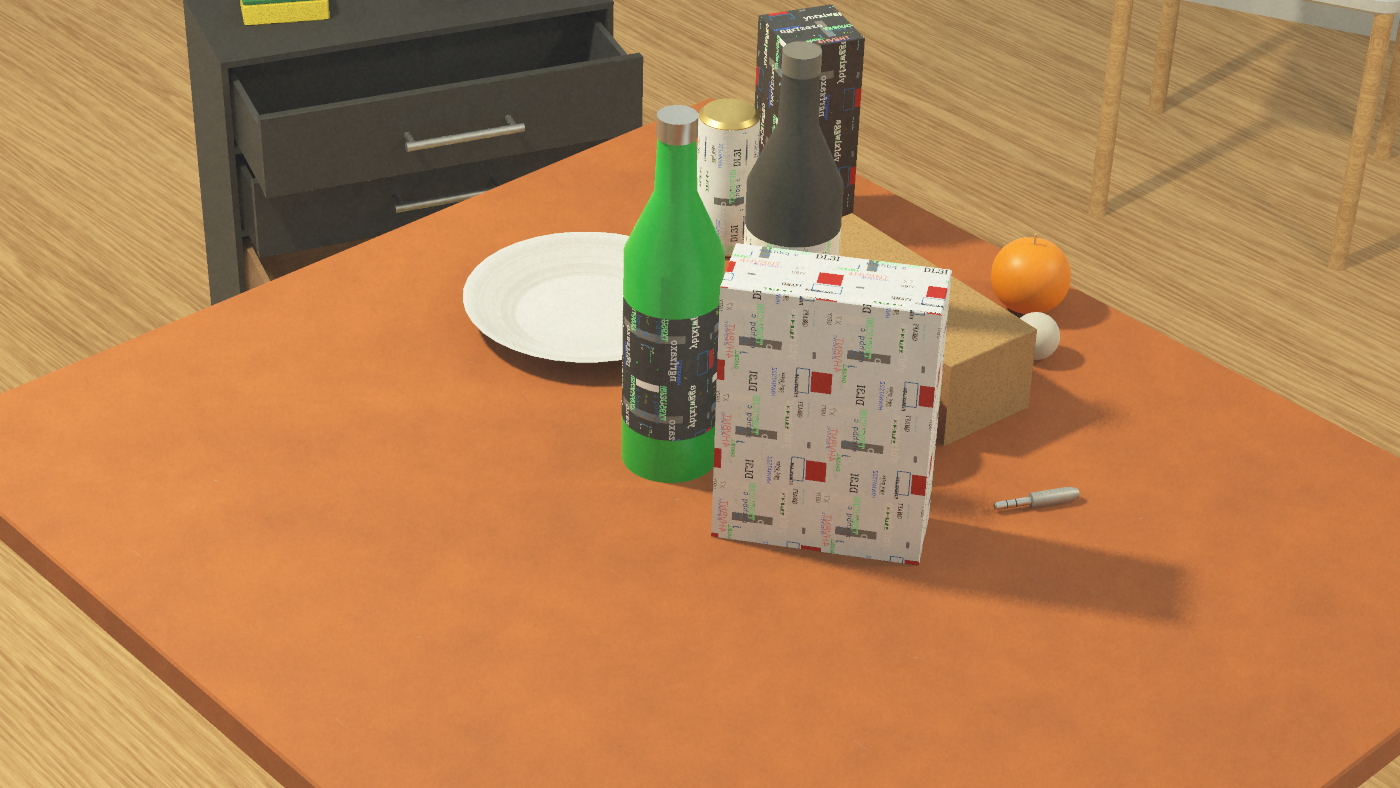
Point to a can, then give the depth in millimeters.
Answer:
(726, 164), 2263 millimeters

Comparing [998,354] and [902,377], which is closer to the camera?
[902,377]

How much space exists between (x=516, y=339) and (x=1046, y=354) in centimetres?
43.8

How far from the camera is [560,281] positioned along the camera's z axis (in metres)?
2.27

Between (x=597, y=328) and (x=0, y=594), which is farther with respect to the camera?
(x=0, y=594)

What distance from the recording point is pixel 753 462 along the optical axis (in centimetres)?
193.9

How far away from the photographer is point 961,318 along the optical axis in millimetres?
2105

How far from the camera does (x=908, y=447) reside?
74.98 inches

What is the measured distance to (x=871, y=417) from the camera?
1896mm

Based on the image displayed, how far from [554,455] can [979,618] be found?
1.215 ft

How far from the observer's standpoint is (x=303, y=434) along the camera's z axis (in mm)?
2081

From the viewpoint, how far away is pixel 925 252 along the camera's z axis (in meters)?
2.34

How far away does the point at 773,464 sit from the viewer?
6.352ft

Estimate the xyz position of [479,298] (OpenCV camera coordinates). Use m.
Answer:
(-0.186, -0.080, 2.222)

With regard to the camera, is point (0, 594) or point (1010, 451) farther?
point (0, 594)

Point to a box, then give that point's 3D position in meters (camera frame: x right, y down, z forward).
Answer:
(827,402), at (0.092, 0.006, 1.897)

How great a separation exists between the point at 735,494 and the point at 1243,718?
40.3 cm

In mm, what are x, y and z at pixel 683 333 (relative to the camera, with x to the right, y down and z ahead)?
(-12, -45, 1964)

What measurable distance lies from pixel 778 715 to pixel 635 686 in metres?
0.10
